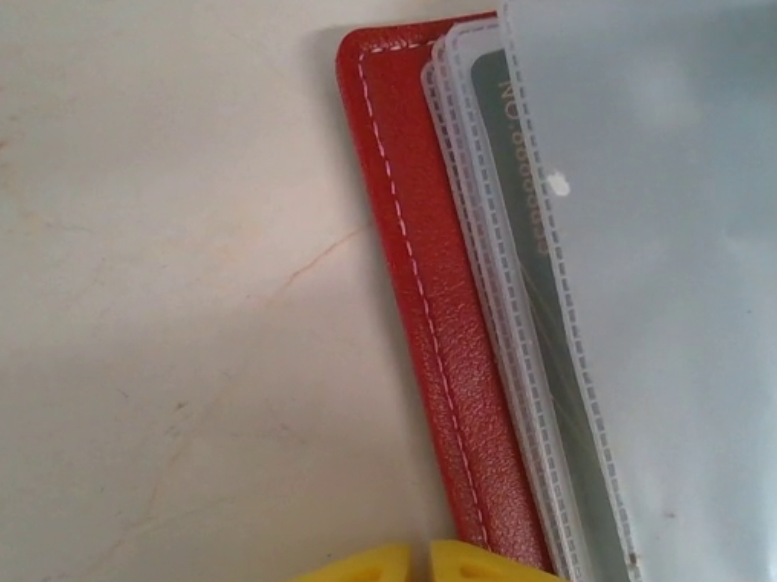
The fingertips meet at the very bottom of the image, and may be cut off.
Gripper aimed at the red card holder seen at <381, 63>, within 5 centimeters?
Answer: No
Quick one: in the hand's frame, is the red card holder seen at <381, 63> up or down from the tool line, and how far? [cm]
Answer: 7.1 centimeters up.
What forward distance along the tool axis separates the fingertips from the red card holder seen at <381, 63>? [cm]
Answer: Approximately 2.8 centimeters.
